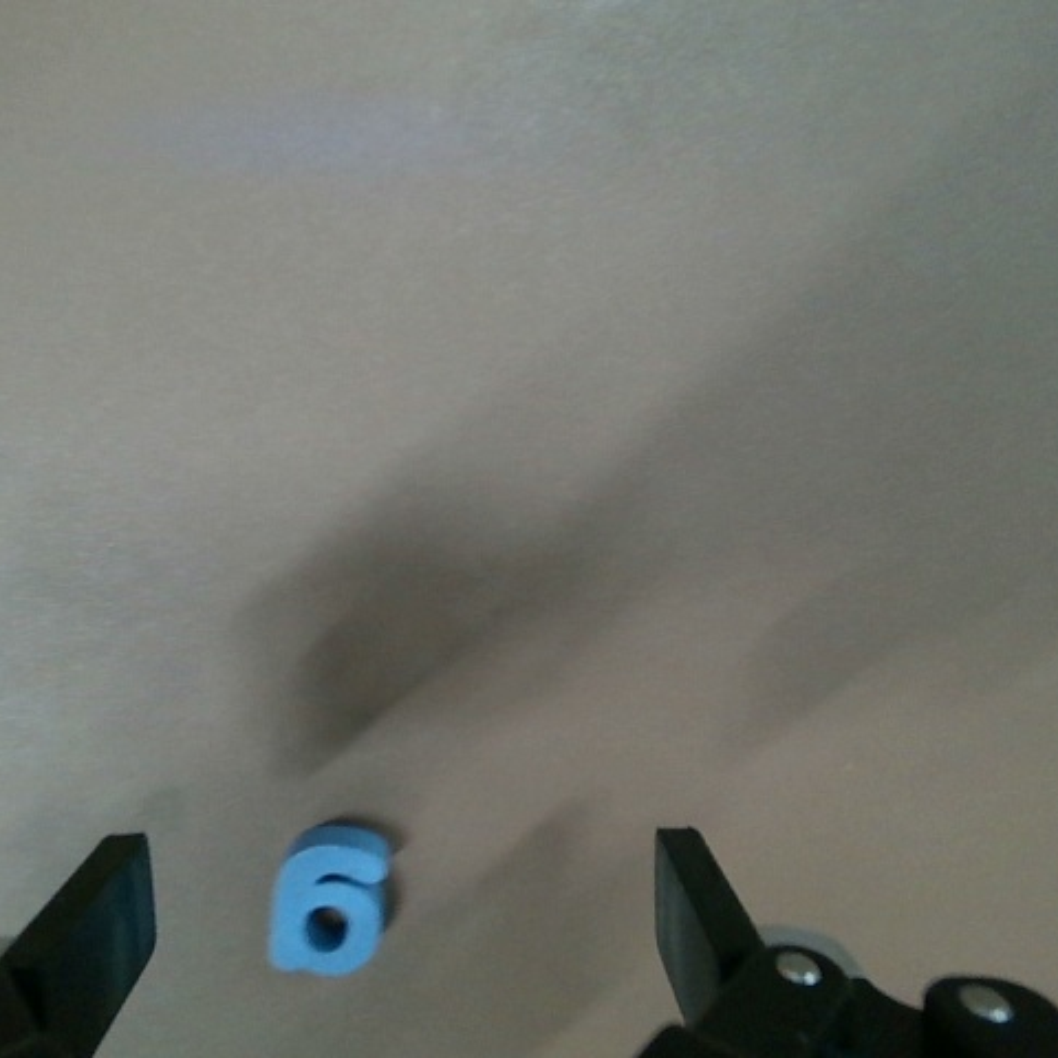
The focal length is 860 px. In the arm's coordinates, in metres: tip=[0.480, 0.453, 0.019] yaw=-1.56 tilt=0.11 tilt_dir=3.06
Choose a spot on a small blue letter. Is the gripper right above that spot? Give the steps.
Small blue letter: pixel (331, 900)
Spot straight below the gripper: (412, 780)
Offset right in the picture ≈ -0.017 m
Offset up in the picture ≈ -0.023 m
Picture right, in the arm's axes = (cos(yaw), sin(yaw)) = (cos(-1.56), sin(-1.56)) = (0.011, -1.000)
Picture up, in the arm's axes = (-sin(yaw), cos(yaw)) = (1.000, 0.011)
Move = offset right × picture right + offset up × picture up = -0.017 × (0.011, -1.000) + (-0.023) × (1.000, 0.011) = (-0.023, 0.017) m
Target = tip + move = (0.480, 0.453) + (-0.023, 0.017) = (0.457, 0.470) m
Distance to move = √((-0.023)² + 0.017²) = 0.029 m
Lined up (within 0.02 m)? 0.029 ≥ 0.02, so no
